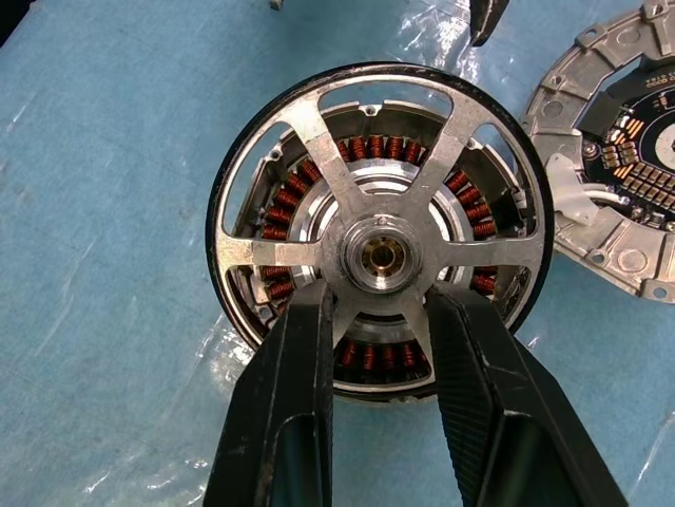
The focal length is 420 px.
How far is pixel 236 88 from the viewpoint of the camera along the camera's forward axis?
174 mm

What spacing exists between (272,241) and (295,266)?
11 millimetres

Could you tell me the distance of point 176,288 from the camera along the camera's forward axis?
157 mm

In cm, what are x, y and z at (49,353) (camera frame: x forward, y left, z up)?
(15.0, 10.3, -3.7)

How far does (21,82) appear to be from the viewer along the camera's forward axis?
16.7 centimetres

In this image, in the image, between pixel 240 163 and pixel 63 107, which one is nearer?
pixel 240 163

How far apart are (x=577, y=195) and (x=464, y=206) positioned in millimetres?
40

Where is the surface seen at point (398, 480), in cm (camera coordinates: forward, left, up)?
(15.2, -2.4, -8.4)

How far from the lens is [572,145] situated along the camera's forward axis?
0.132 meters

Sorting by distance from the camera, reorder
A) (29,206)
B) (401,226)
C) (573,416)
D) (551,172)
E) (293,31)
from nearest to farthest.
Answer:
(573,416) < (401,226) < (551,172) < (29,206) < (293,31)

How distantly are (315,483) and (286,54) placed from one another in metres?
0.167

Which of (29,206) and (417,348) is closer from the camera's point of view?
(417,348)

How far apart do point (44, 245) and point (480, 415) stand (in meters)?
0.163

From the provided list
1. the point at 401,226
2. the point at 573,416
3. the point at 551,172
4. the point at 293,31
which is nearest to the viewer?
the point at 573,416

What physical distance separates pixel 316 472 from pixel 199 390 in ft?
0.335

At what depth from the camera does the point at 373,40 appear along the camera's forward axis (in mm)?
183

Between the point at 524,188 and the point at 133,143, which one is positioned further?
the point at 133,143

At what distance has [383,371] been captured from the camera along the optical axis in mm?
111

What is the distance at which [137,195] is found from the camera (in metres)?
0.162

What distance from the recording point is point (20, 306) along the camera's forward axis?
0.152m

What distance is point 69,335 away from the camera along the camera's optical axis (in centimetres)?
15.1

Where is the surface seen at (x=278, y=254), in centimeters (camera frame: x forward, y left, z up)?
(10.0, 1.3, -0.1)
